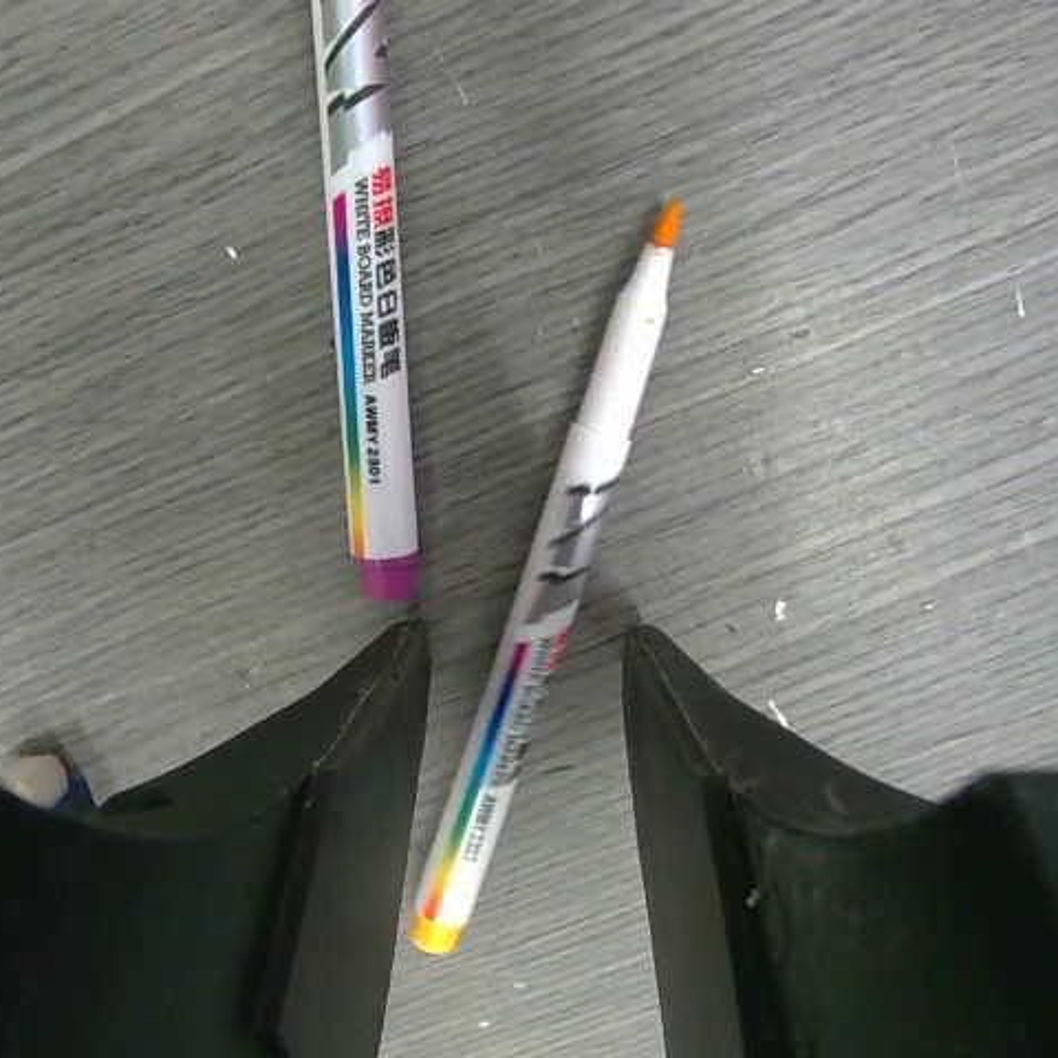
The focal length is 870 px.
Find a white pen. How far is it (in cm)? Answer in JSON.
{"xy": [600, 435], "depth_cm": 13.8}
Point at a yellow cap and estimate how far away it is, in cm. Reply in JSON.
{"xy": [439, 937], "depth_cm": 15.9}
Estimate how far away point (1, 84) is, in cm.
12.7
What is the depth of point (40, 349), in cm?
13.8
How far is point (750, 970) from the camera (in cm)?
6.4
